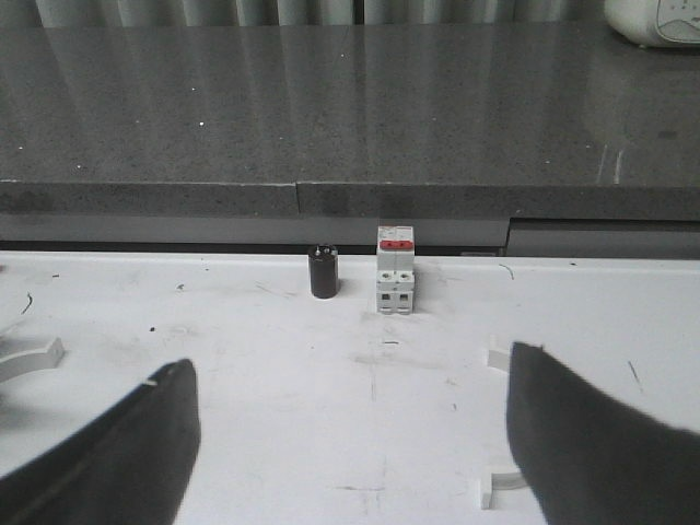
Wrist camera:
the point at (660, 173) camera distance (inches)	21
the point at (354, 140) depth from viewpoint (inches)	25
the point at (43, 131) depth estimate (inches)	27
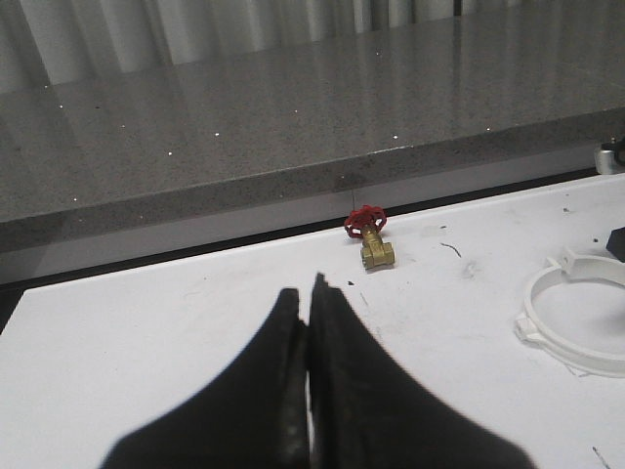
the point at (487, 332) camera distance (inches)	17
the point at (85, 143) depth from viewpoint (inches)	29
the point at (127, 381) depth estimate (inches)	18
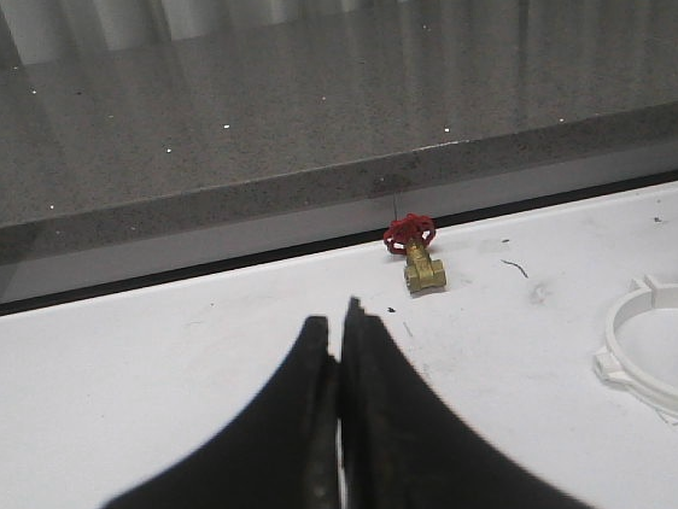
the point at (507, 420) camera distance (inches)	16
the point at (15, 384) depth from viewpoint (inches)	20
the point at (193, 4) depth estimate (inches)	41
